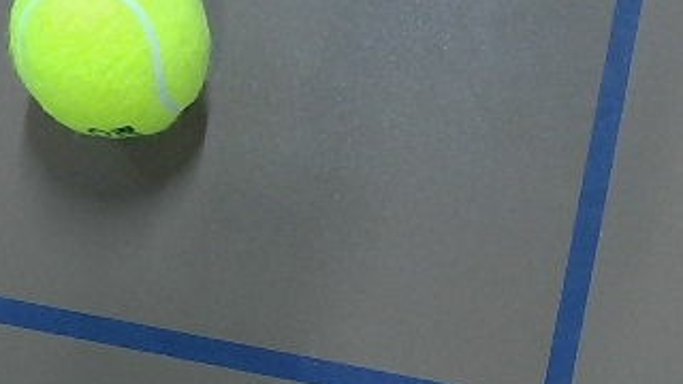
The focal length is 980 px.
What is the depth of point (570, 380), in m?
0.38
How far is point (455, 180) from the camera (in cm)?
38.0
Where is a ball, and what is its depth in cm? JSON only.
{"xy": [109, 41], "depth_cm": 32.2}
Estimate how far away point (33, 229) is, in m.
0.38
